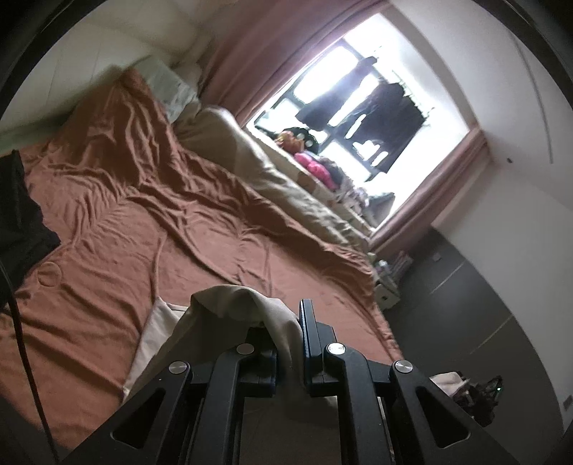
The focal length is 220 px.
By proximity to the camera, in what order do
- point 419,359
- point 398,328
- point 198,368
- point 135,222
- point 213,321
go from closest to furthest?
point 198,368, point 213,321, point 135,222, point 419,359, point 398,328

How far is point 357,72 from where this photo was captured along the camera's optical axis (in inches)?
58.45

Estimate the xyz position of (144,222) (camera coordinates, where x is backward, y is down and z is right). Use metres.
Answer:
(-0.477, -0.065, -0.364)

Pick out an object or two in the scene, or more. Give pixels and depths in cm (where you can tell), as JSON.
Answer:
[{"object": "beige duvet", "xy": [272, 168], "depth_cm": 120.4}, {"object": "window", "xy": [358, 118]}, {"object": "rust-brown bedspread", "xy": [186, 200], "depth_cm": 67.5}, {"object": "cream garment", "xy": [229, 300], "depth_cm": 10.3}]

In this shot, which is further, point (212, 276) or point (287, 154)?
point (287, 154)

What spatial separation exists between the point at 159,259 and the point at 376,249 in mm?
1790

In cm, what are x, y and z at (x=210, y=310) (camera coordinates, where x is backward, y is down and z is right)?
(-11.0, 3.3, -4.1)

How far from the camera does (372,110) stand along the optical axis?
167.4 centimetres

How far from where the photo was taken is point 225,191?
2.760 ft

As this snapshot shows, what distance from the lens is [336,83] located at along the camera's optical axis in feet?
5.048

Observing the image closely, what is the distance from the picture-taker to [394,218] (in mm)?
1787

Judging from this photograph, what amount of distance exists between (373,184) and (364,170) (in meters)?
0.209

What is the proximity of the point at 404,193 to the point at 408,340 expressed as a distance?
1.401 metres

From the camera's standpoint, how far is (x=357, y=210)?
204.3cm

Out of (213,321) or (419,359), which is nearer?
(213,321)

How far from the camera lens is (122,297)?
0.304 metres

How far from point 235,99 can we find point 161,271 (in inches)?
52.16

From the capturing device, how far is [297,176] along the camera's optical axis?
5.421 feet
